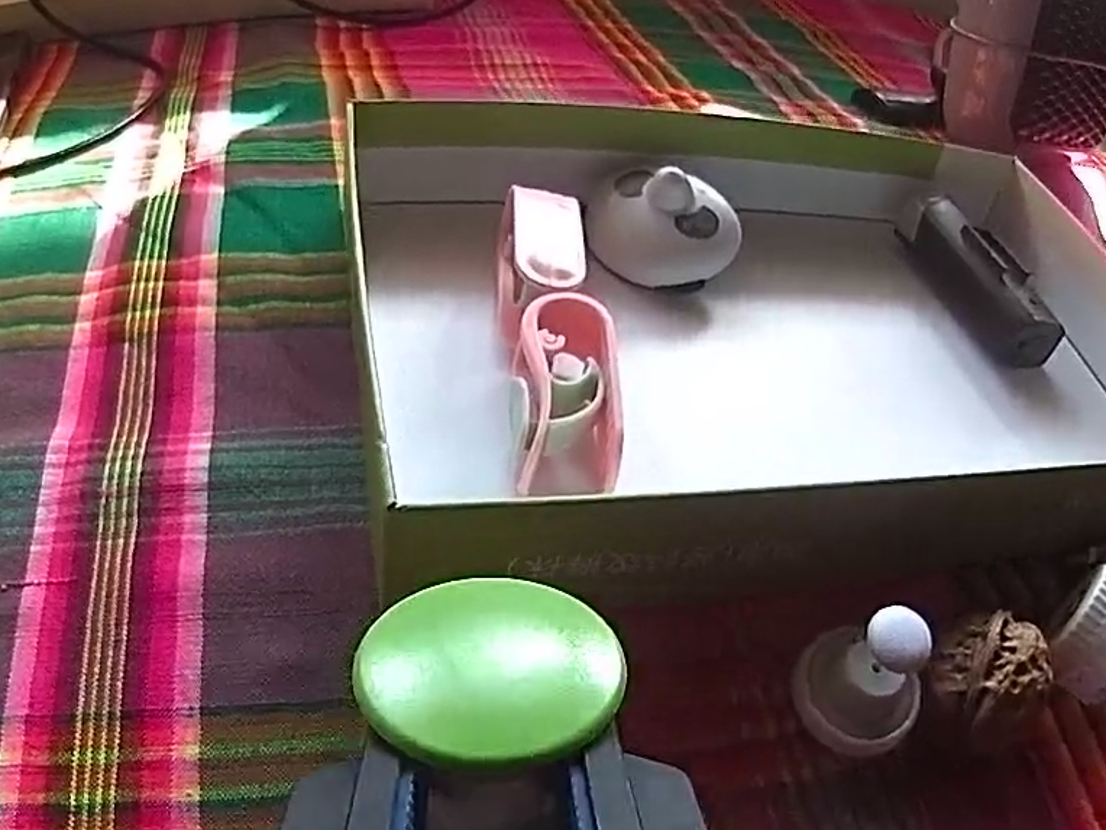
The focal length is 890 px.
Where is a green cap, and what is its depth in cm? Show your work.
Location: (472, 672)
Opposite edges: (353, 674), (624, 674)
Span in the image = 624 - 353 = 271 px
True span ≈ 3.3 cm
Distance = focal length · true span / span in the image = 890 · 3.3 / 271 = 10.8 cm
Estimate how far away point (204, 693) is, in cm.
15.3
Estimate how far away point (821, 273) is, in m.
0.260
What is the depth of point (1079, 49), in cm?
30.4
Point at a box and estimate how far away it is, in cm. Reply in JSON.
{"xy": [818, 430], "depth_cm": 21.3}
